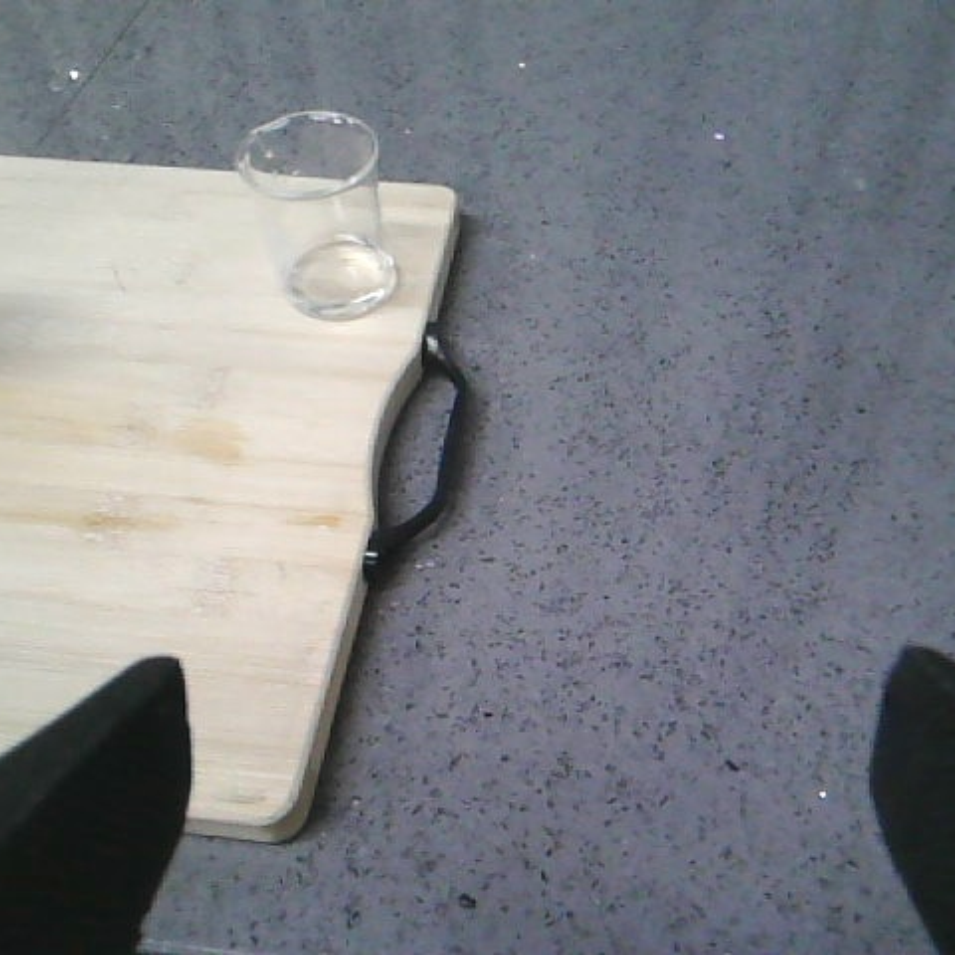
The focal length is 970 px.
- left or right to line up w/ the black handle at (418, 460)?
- Left
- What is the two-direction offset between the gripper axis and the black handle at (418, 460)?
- Left by 0.044m, down by 0.053m
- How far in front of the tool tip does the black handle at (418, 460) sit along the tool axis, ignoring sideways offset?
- 0.230m
